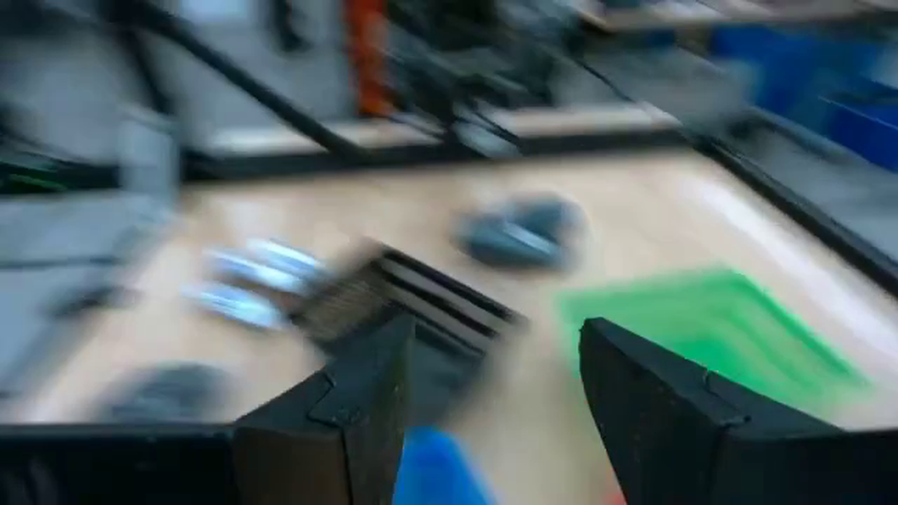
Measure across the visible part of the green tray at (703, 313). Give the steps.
Physical span ≈ 17.1 cm
Edges: (557, 304), (829, 348)
Apparent span = √((829 - 557)² + (348 - 304)²) = 276 px
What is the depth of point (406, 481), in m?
0.23
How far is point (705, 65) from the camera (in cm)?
328.1
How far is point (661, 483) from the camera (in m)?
0.07
